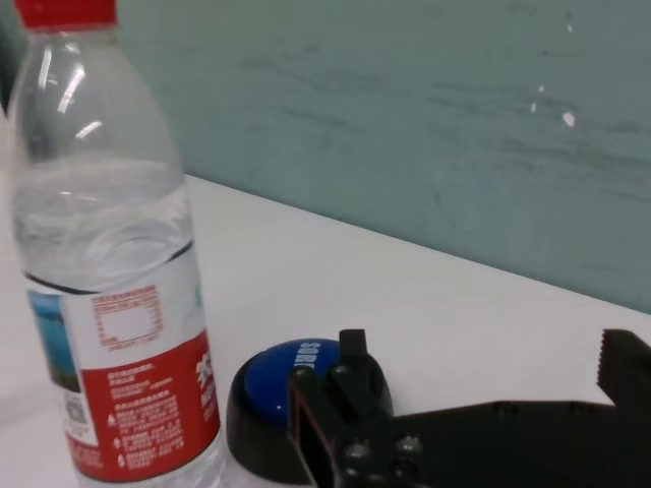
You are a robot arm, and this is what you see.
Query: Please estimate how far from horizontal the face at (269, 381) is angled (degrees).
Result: 13
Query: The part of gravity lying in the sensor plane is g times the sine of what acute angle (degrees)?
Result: 67
